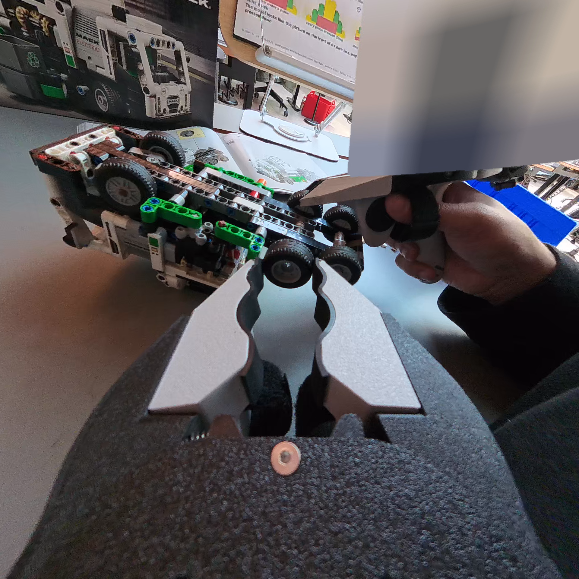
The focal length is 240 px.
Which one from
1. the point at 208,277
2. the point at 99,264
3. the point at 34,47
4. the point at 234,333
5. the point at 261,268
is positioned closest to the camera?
the point at 234,333

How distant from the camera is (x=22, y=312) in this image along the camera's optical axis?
16.4 centimetres

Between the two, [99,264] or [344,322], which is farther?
[99,264]

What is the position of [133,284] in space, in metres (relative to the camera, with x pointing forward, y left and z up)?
(0.203, 0.130, 0.004)

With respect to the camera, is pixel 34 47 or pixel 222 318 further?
pixel 34 47

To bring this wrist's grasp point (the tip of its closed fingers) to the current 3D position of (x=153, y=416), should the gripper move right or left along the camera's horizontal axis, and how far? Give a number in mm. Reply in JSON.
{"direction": "left", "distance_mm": 34}

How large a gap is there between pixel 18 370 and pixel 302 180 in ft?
1.33

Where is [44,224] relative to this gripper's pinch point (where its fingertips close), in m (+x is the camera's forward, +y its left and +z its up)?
(0.061, 0.216, 0.043)

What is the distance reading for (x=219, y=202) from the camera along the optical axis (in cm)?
15.8

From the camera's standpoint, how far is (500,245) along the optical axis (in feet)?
0.63

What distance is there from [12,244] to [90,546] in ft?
0.84

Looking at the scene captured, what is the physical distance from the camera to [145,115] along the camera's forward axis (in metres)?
0.37

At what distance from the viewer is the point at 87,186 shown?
149 millimetres

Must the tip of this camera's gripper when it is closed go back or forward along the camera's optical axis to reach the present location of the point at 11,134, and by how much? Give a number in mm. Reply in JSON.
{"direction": "forward", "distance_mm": 126}

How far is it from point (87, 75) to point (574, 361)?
2.000ft

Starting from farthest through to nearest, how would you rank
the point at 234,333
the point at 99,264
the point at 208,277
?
1. the point at 99,264
2. the point at 208,277
3. the point at 234,333

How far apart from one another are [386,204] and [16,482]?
26.3 cm

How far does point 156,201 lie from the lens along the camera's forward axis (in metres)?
0.14

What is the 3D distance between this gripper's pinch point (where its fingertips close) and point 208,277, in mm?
65

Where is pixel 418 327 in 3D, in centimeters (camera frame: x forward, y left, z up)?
(27.3, -14.5, -4.3)

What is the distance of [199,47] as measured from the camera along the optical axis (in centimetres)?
33.4

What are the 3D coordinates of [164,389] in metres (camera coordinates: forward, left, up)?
(0.067, 0.034, -0.028)

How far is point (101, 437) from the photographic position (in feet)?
0.19

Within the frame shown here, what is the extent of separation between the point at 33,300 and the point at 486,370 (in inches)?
16.09

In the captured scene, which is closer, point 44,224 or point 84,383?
point 84,383

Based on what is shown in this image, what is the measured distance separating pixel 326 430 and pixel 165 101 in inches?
18.74

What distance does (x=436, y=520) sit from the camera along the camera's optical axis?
0.137 feet
